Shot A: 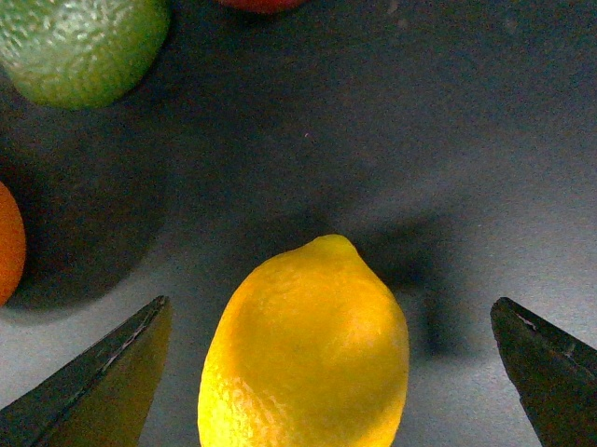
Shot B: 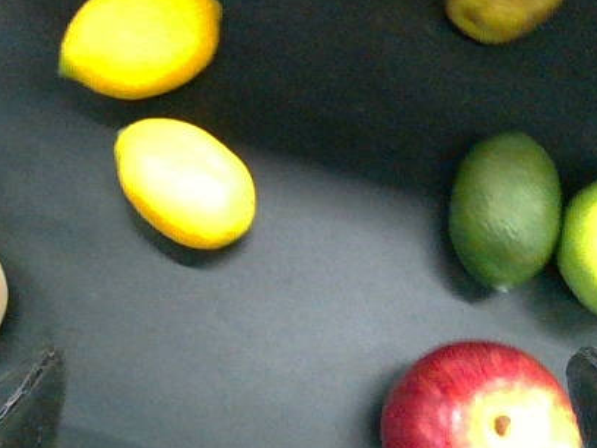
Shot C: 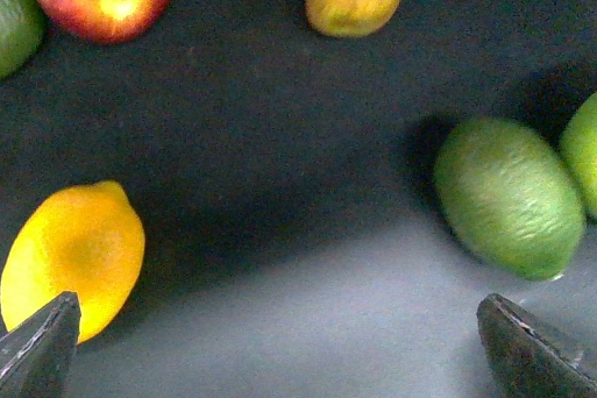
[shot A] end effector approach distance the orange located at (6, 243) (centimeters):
6.3
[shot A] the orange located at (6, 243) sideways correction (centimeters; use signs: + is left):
13.9
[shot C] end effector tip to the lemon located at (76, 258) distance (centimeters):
14.0
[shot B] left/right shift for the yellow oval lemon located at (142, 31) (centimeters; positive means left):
7.3
